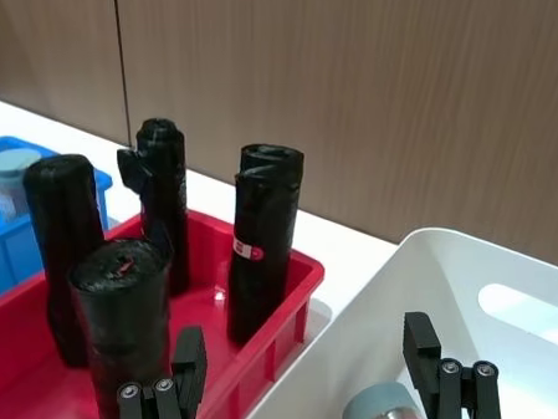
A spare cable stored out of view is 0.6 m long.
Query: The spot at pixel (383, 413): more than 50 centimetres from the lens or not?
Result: no
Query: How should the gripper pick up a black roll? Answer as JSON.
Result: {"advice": "Grip the roll around its sides, squeeze gently, and lift it straight up out of the bin."}
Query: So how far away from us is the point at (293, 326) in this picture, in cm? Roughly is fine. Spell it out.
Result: forty-one centimetres
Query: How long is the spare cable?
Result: The spare cable is 0.6 m long.
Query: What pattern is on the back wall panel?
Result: Fine wood grain
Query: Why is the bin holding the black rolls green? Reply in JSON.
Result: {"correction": "The bin holding the black rolls is red, not green."}
